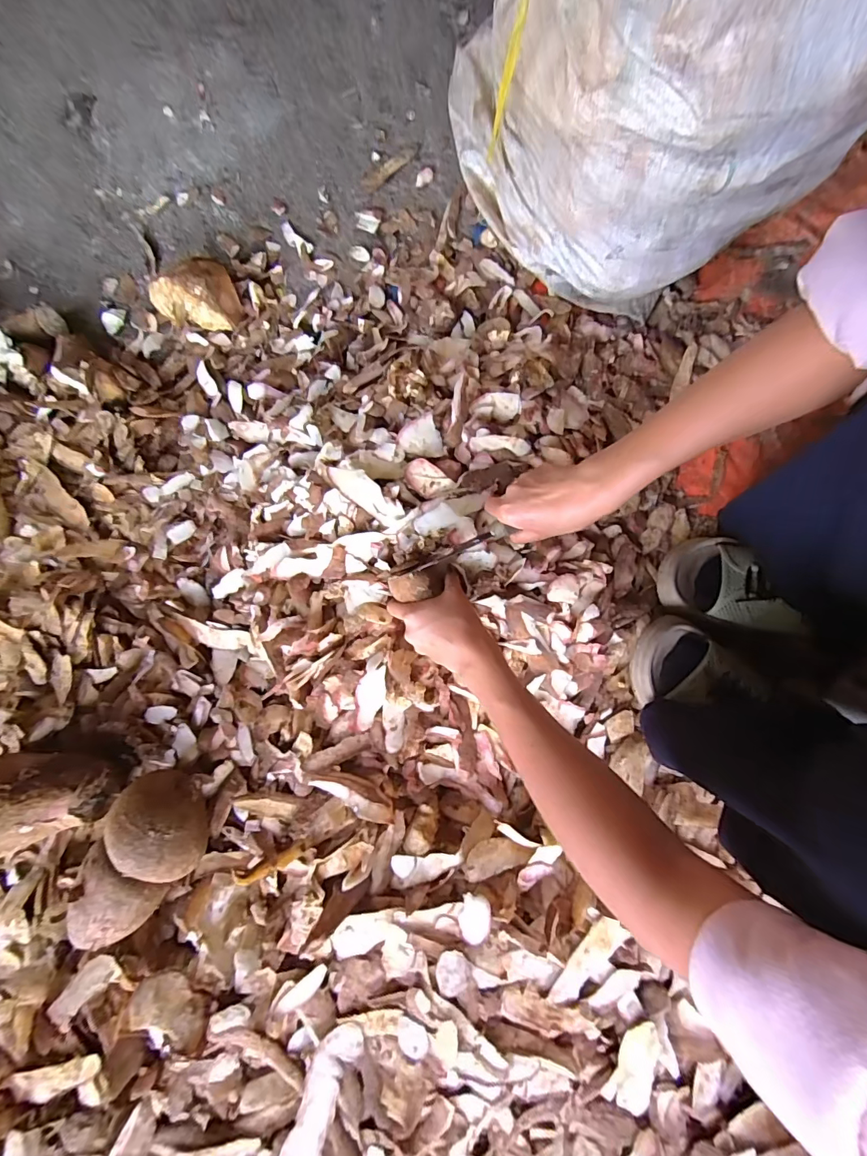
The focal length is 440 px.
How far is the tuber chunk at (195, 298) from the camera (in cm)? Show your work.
Opposite edges: (148, 295), (238, 295)
Real span ≈ 11.6 cm
Span in pixels = 238 − 148 = 90 px
Distance from the camera = focal length × real span / span in pixels = 440 × 11.6 / 90 = 56.7 cm
